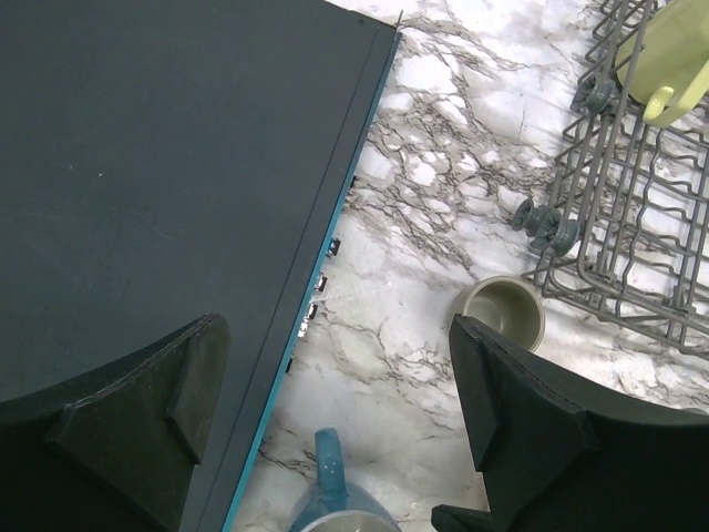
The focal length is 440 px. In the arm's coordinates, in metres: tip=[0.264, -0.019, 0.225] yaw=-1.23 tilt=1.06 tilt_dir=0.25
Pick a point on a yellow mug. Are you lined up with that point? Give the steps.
Yellow mug: pixel (670, 80)
Where the gripper would land if it went straight down: (308, 339)
Gap right in the picture ≈ 0.310 m
Gap up in the picture ≈ 0.224 m
Picture right, in the arm's axes = (cos(yaw), sin(yaw)) = (cos(-1.23), sin(-1.23)) = (0.334, -0.942)
Picture up, in the arm's axes = (-sin(yaw), cos(yaw)) = (0.942, 0.334)
Move = gap right · picture right + gap up · picture up = 0.310 · (0.334, -0.942) + 0.224 · (0.942, 0.334) = (0.315, -0.217) m
Goal = tip + move = (0.264, -0.019) + (0.315, -0.217) = (0.579, -0.236) m
Length of the move = √(0.315² + (-0.217)²) = 0.383 m
Lined up (within 0.02 m)? 0.383 ≥ 0.02, so no
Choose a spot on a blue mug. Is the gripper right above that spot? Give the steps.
Blue mug: pixel (334, 507)
Where the gripper would land if it went straight down: (308, 339)
Gap right in the picture ≈ 0.012 m
Gap up in the picture ≈ -0.099 m
Picture right, in the arm's axes = (cos(yaw), sin(yaw)) = (cos(-1.23), sin(-1.23)) = (0.334, -0.942)
Picture up, in the arm's axes = (-sin(yaw), cos(yaw)) = (0.942, 0.334)
Move = gap right · picture right + gap up · picture up = 0.012 · (0.334, -0.942) + (-0.099) · (0.942, 0.334) = (-0.089, -0.044) m
Goal = tip + move = (0.264, -0.019) + (-0.089, -0.044) = (0.175, -0.063) m
Length of the move = √((-0.089)² + (-0.044)²) = 0.099 m
Lined up (within 0.02 m)? 0.099 ≥ 0.02, so no
